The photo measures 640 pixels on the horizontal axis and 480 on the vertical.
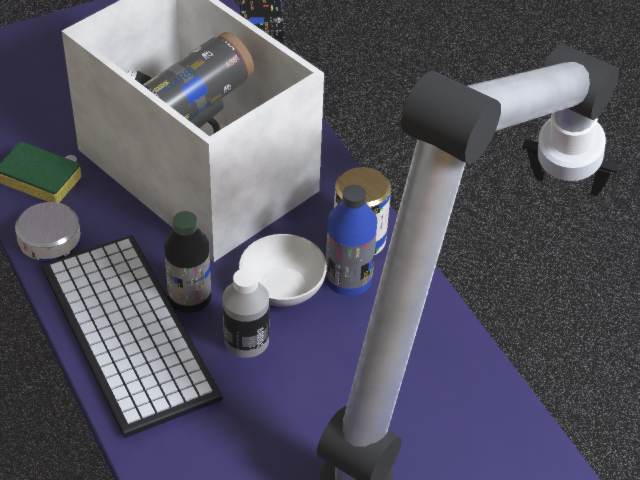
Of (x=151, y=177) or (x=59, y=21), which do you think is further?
(x=59, y=21)

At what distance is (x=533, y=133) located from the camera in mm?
3376

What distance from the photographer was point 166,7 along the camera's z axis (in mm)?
1916

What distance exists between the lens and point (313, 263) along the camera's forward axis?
1.800 metres

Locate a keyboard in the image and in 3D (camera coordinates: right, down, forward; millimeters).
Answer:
[130,335], at (-242, 122, 1713)

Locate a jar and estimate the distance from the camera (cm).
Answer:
[203, 75], 176.8 cm

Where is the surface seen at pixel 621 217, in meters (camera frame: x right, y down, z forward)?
(0.715, -0.053, 3.186)

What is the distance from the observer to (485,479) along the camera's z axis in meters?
1.603

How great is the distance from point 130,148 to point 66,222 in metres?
0.133

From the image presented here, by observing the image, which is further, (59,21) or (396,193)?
(396,193)

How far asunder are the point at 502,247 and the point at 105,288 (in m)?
1.518

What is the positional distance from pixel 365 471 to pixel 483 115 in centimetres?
45.0

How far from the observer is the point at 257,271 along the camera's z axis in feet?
5.911

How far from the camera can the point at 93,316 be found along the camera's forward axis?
173.3 centimetres

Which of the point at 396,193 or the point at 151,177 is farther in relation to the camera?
the point at 396,193

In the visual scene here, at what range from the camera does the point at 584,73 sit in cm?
151.9

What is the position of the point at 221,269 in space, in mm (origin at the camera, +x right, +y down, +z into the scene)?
(-133, 40, 1816)

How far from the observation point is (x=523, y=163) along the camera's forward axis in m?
3.301

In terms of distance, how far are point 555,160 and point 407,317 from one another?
1.268 ft
